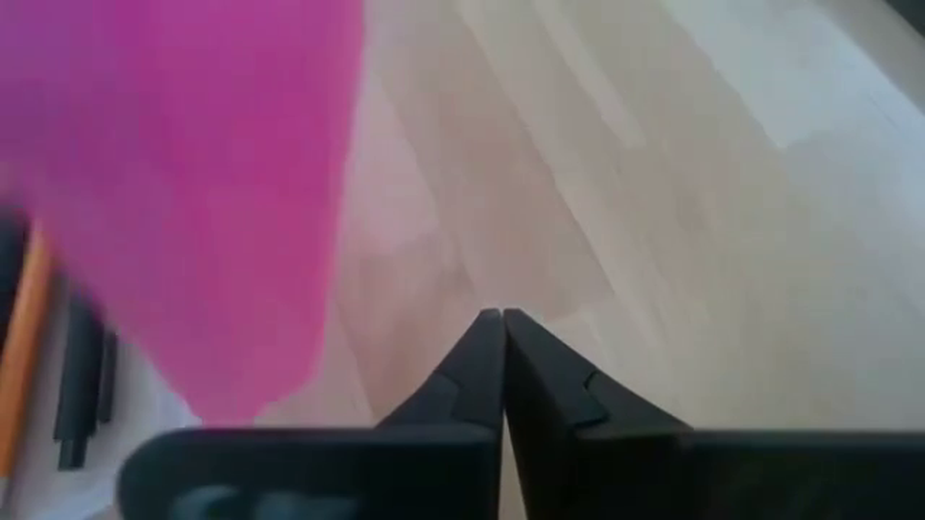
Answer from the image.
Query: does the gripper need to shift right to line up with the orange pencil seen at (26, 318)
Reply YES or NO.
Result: NO
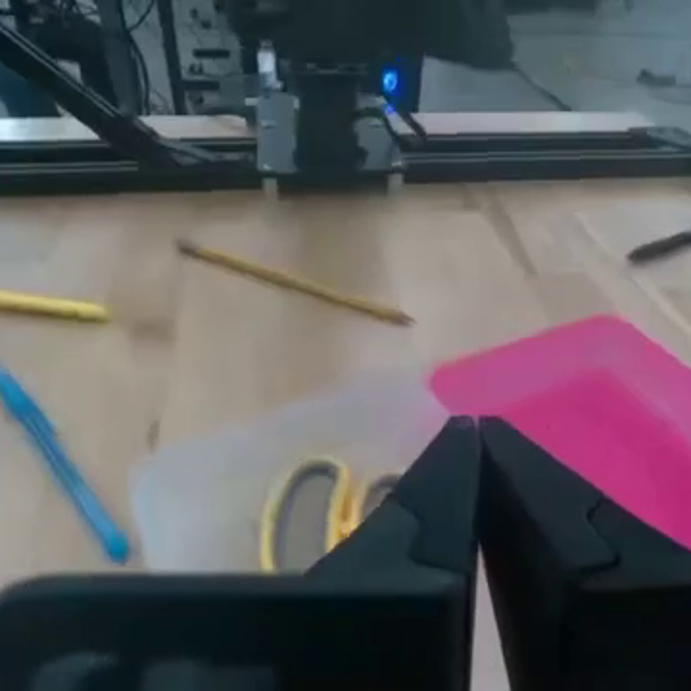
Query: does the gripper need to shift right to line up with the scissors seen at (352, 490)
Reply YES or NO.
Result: NO
